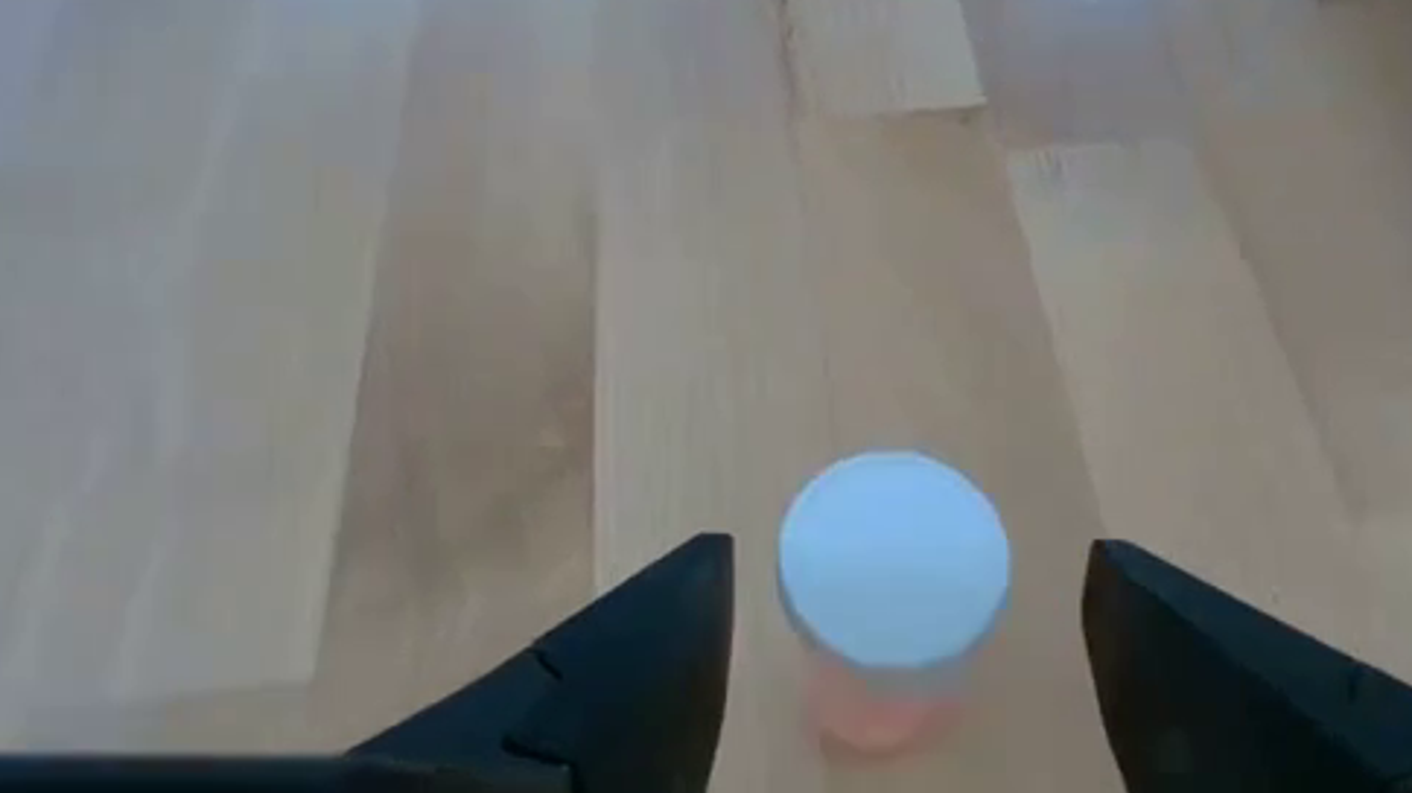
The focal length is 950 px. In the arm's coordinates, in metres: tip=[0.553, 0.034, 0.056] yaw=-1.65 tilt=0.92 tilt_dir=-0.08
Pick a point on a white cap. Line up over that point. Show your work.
White cap: pixel (894, 564)
Where the gripper would land: (915, 584)
Gap right in the image ≈ -0.003 m
Gap up in the image ≈ 0.000 m
Image right, in the arm's axes = (cos(yaw), sin(yaw)) = (cos(-1.65), sin(-1.65)) = (-0.079, -0.997)
Image up, in the arm's axes = (-sin(yaw), cos(yaw)) = (0.997, -0.079)
Move = gap right × image right + gap up × image up = -0.003 × (-0.079, -0.997) + 0.000 × (0.997, -0.079) = (0.000, 0.003) m
Target = tip + move = (0.553, 0.034) + (0.000, 0.003) = (0.553, 0.037) m
Length of the move = √(0.000² + 0.003²) = 0.003 m
Lined up before the move (within 0.02 m)? 0.003 < 0.02, so yes
